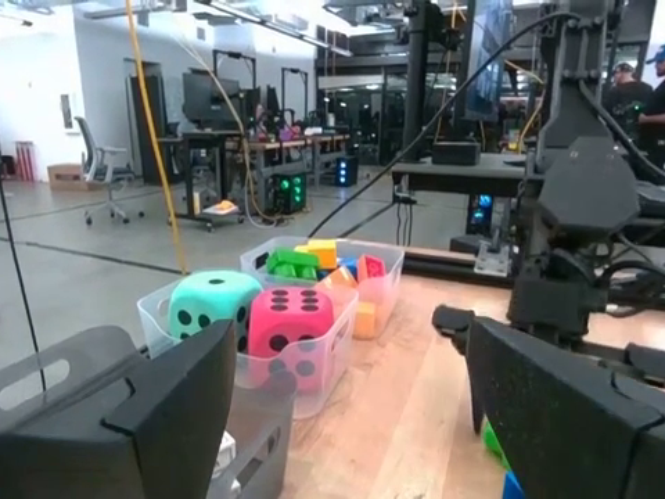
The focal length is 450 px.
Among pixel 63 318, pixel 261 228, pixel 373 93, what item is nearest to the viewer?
pixel 63 318

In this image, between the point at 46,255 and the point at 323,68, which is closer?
the point at 46,255

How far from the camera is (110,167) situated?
4.760 m

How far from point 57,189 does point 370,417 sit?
6.330 m

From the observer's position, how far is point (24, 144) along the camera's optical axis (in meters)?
5.618

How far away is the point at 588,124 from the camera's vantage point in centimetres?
43.6

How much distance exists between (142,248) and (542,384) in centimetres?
369.7

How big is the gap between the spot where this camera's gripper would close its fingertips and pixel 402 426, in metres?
0.320

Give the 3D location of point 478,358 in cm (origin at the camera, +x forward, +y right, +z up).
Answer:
(10.3, 3.3, -2.5)

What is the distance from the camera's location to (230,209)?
14.152ft

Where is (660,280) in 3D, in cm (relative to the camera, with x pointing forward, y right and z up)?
(64.8, 45.7, -4.4)

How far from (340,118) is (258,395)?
17.373 feet

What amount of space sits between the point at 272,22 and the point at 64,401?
18.497 feet

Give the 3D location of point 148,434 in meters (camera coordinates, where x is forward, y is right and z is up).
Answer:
(0.060, -0.025, -0.026)

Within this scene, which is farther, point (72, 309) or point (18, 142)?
point (18, 142)

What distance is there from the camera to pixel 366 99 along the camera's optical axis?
525.4 centimetres

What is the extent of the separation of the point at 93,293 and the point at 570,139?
2769 millimetres

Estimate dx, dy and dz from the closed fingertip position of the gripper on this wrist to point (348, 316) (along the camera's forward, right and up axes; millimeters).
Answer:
(336, 11, -46)

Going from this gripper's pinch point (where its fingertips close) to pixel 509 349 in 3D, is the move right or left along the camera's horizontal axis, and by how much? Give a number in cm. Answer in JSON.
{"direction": "right", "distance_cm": 3.0}

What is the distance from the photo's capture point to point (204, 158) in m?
4.623

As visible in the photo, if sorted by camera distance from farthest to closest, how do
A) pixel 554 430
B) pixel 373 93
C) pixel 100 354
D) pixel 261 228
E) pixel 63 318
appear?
pixel 373 93 → pixel 261 228 → pixel 63 318 → pixel 100 354 → pixel 554 430

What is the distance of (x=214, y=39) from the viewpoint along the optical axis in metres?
5.436

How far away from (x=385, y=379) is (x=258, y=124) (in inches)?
167.53

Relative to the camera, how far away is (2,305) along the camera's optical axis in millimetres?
2447

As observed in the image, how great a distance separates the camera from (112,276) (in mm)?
2874

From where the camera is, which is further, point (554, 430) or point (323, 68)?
point (323, 68)

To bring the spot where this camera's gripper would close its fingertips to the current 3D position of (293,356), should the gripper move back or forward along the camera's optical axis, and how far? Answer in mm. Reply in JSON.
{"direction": "forward", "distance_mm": 280}
